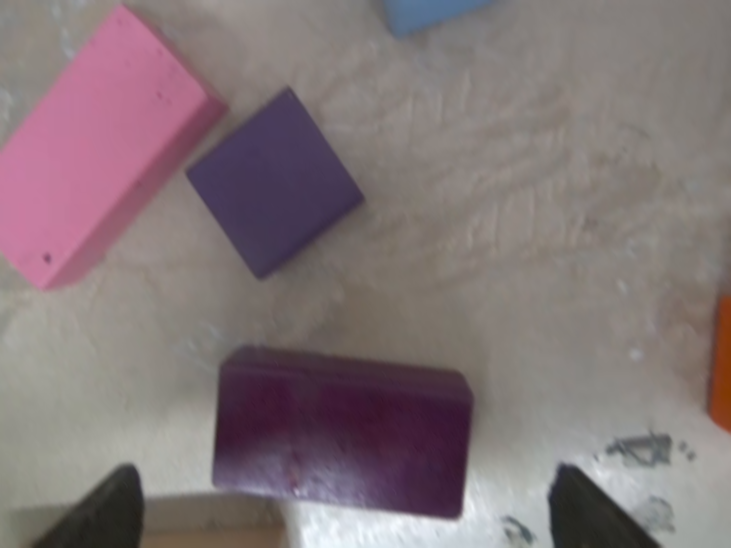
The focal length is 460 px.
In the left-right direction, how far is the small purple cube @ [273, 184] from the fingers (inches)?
0.7 in to the left

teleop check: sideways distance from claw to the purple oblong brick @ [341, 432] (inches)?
0.1 in to the left

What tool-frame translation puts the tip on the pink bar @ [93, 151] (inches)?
2.4 in to the left, 2.2 in up, 1.7 in forward

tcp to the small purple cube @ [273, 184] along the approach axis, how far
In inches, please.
about 1.5 in

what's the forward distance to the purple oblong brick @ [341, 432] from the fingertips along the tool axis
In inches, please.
about 0.6 in

